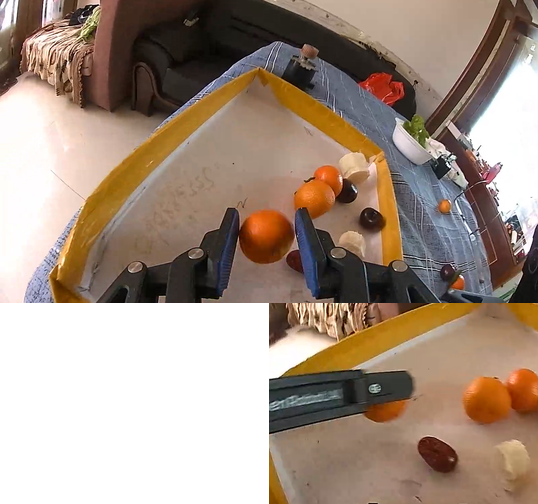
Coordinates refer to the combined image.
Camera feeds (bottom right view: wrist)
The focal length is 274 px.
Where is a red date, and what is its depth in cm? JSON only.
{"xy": [437, 454], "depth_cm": 18.2}
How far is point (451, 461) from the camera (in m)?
0.18
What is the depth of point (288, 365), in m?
1.88
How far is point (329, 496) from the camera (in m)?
0.19
